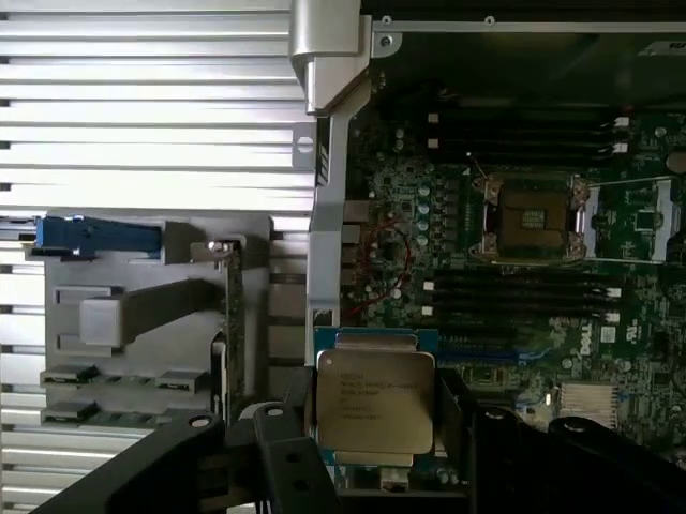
Operator: What distance separates the spot at pixel (508, 239) from the spot at pixel (362, 308) in millimetres?
Robot: It comes to 138 mm.
Operator: Which is closer to the camera if you compare the spot at pixel (89, 434) and the spot at pixel (424, 387)?
Robot: The spot at pixel (424, 387) is nearer the lens.
Operator: How far back from the lens is the spot at pixel (583, 89) in millimetres?
Robot: Around 312 mm.
Operator: Compute the depth of the spot at pixel (362, 308) in camera coordinates. In millimetres, please.
Robot: About 370 mm.
Operator: Depth estimate for the spot at pixel (508, 239), please. In millimetres, please.
Robot: Its depth is about 357 mm.
Operator: Give me the depth of the spot at pixel (70, 130). In millimetres, please.
Robot: 394 mm.
Operator: From this vantage point, how far off is the spot at pixel (575, 364) in millimetres?
Robot: Looks like 361 mm.
Operator: Find the distance between the spot at pixel (583, 89) and the spot at pixel (89, 434). In millimetres, please.
Robot: Close to 529 mm.
